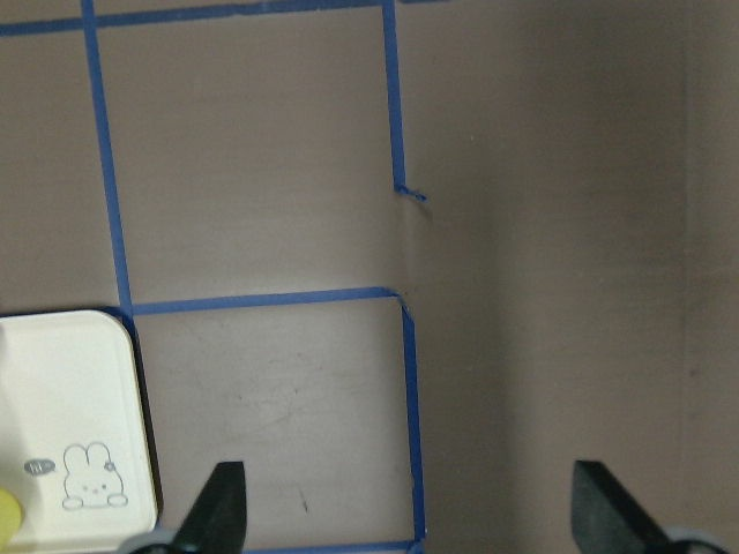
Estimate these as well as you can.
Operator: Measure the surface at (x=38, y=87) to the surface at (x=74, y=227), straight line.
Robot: 11.6cm
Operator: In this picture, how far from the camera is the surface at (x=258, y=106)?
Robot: 43.5cm
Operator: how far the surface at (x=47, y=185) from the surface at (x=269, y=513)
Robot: 34.1cm
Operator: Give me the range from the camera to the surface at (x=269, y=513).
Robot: 48.4cm
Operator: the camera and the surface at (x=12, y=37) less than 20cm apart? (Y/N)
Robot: N
